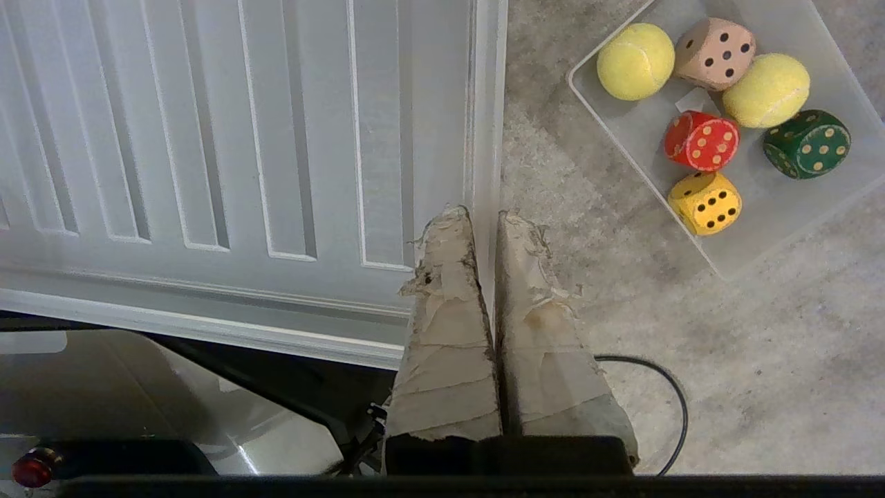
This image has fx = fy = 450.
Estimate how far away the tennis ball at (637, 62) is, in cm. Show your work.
Physical size ≈ 6.0 cm
Edge pixels: (615, 36), (659, 89)
Size in pixels = √((659 − 615)² + (89 − 36)²) = 69 px
Distance = focal length × physical size / size in pixels = 450 × 6.0 / 69 = 39.1 cm
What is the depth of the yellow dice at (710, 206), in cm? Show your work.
Physical size ≈ 6.1 cm
Edge pixels: (688, 177), (726, 227)
Size in pixels = √((726 − 688)² + (227 − 177)²) = 63 px
Distance = focal length × physical size / size in pixels = 450 × 6.1 / 63 = 43.6 cm
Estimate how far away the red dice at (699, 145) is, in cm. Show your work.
Physical size ≈ 4.8 cm
Edge pixels: (693, 168), (709, 115)
Size in pixels = √((709 − 693)² + (168 − 115)²) = 55 px
Distance = focal length × physical size / size in pixels = 450 × 4.8 / 55 = 39.3 cm
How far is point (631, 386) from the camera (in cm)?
57.7
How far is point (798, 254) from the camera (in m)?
0.50
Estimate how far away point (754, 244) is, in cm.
42.2
